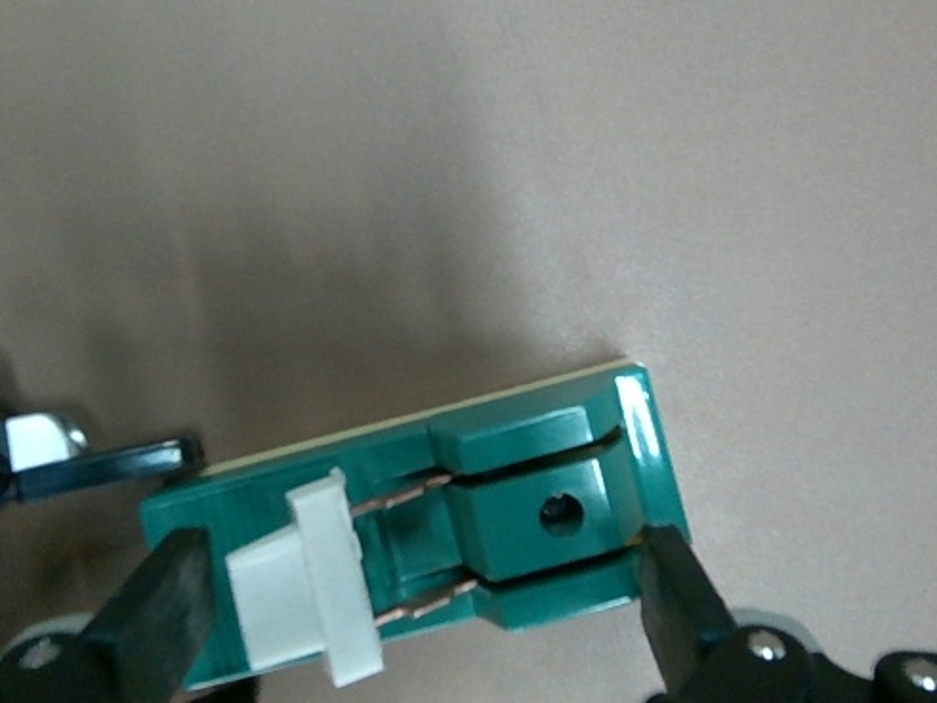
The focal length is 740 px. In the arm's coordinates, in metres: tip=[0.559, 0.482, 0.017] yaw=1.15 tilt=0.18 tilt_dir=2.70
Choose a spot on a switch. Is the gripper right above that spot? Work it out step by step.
Switch: pixel (525, 499)
Going straight down, the gripper lands at: (423, 556)
Error right in the image ~ 0.021 m
Error up in the image ~ 0.016 m
Image right, in the arm's axes = (cos(yaw), sin(yaw)) = (cos(1.15), sin(1.15)) = (0.408, 0.913)
Image up, in the arm's axes = (-sin(yaw), cos(yaw)) = (-0.913, 0.408)
Move = error right * image right + error up * image up = 0.021 * (0.408, 0.913) + 0.016 * (-0.913, 0.408) = (-0.006, 0.026) m
Target = tip + move = (0.559, 0.482) + (-0.006, 0.026) = (0.553, 0.508) m
Distance to move = sqrt((-0.006)**2 + 0.026**2) = 0.027 m
Lined up (within 0.02 m)? 0.027 >= 0.02, so no
